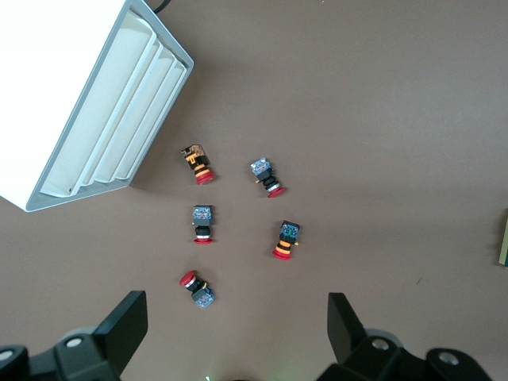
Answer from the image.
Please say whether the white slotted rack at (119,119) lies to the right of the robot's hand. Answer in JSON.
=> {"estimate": false}
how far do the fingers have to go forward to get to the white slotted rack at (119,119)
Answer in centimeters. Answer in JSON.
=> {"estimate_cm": 31.1}
